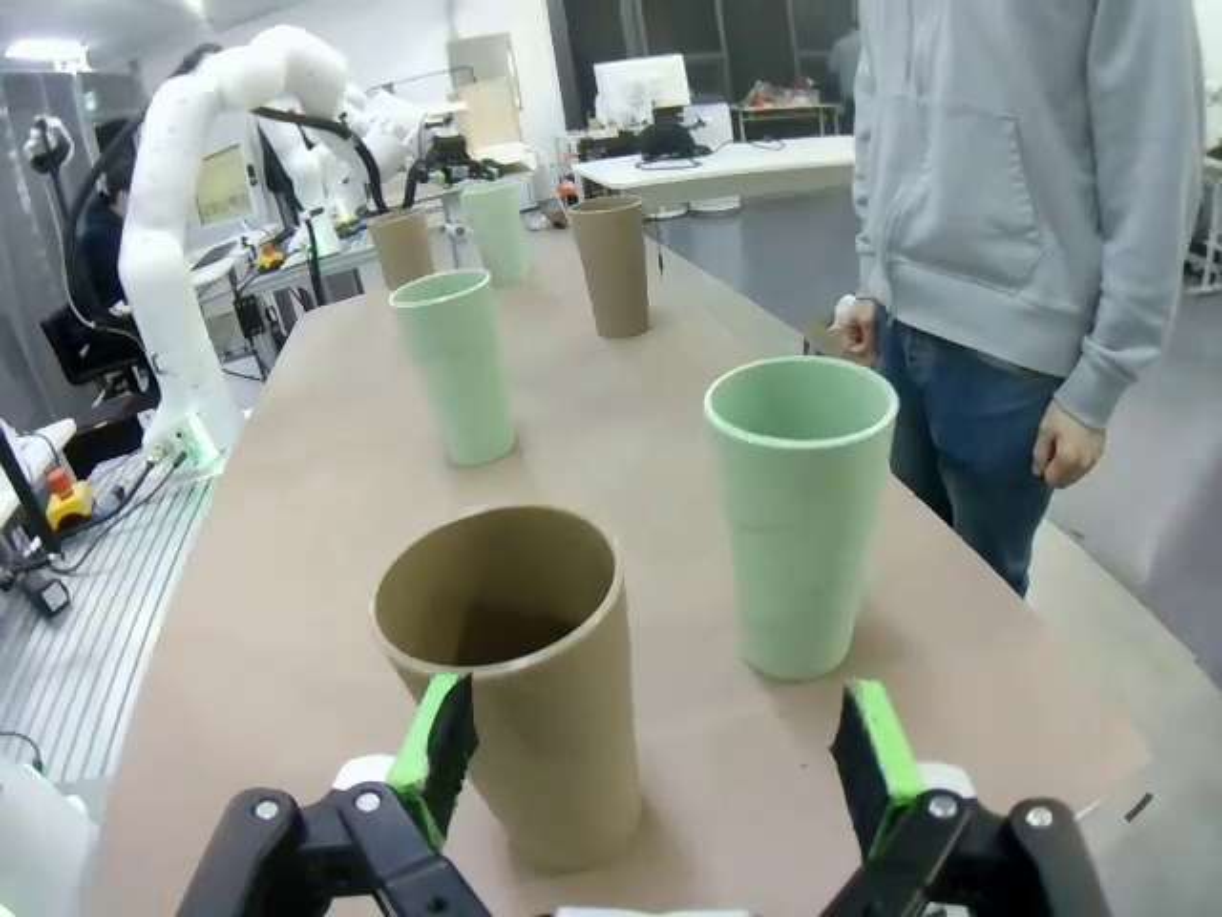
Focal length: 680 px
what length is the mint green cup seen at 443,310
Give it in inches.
7.0 in.
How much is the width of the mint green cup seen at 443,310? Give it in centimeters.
Approximately 6.8 cm.
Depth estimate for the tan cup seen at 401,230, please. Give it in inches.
35.8 in or so.
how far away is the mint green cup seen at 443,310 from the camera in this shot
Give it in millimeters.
Looks like 517 mm.
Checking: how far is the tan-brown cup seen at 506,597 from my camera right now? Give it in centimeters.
The tan-brown cup seen at 506,597 sits about 27.8 cm away.
